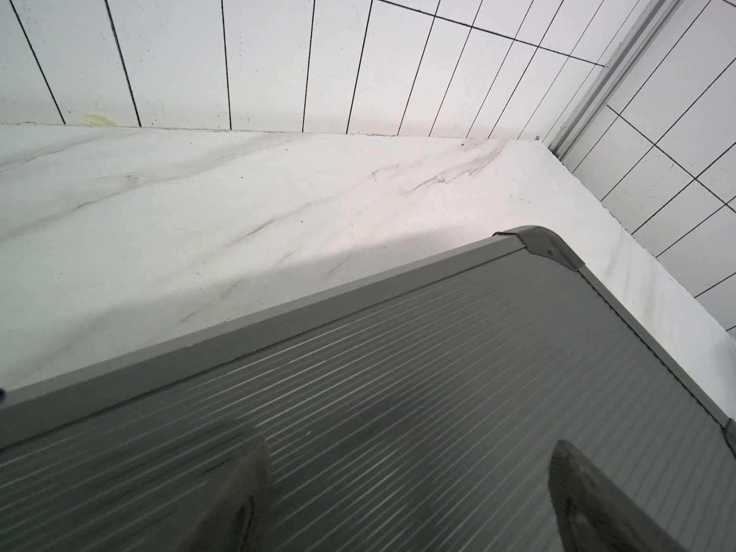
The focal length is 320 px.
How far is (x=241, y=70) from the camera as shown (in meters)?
0.31

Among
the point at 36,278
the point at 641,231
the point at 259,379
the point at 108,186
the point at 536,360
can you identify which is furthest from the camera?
the point at 641,231

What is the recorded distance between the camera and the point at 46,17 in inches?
9.72

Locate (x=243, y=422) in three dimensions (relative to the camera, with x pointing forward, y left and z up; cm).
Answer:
(9.5, 3.5, -3.9)

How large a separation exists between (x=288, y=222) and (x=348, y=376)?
0.20 metres

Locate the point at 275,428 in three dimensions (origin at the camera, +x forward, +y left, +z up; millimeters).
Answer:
(96, 26, -42)

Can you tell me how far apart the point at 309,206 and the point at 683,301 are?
0.50 meters

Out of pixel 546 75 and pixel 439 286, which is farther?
pixel 546 75

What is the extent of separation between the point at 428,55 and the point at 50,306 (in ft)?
1.34

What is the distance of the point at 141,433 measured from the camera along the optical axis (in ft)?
0.29

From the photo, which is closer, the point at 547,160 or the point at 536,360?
the point at 536,360

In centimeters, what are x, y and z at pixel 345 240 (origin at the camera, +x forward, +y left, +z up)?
(29.5, 1.9, 3.1)

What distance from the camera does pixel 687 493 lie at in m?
0.13

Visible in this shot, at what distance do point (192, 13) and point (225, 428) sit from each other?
31.8cm

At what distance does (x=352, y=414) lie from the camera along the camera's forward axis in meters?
0.10

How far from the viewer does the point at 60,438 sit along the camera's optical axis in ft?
0.29

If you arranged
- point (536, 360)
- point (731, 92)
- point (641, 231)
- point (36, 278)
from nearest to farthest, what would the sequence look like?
point (536, 360) → point (36, 278) → point (731, 92) → point (641, 231)

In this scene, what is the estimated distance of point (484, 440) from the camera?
112 mm

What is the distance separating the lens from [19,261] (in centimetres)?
21.5

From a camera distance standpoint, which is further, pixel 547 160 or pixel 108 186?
pixel 547 160

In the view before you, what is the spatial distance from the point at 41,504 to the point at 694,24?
751mm

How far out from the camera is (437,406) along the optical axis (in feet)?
0.38

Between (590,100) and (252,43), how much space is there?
22.04 inches
